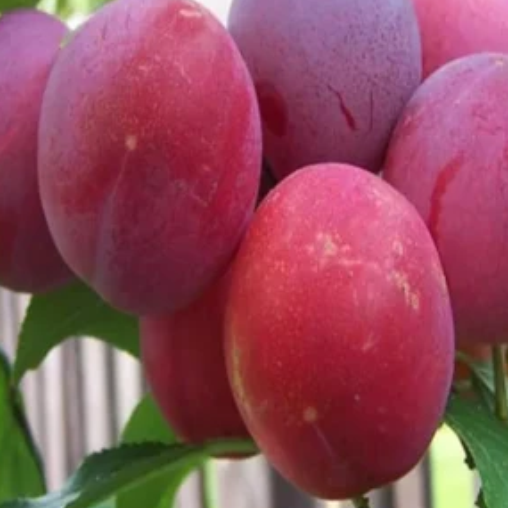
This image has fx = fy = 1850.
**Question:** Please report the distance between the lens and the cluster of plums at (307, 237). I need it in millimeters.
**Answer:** It's roughly 261 mm from the lens.

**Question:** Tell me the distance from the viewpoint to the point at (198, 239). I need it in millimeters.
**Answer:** It's about 269 mm away.

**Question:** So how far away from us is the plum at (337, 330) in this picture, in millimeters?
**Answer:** Around 257 mm.

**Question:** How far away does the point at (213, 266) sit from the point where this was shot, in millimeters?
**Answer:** Around 273 mm.

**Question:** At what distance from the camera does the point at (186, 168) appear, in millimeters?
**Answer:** It's about 265 mm away.

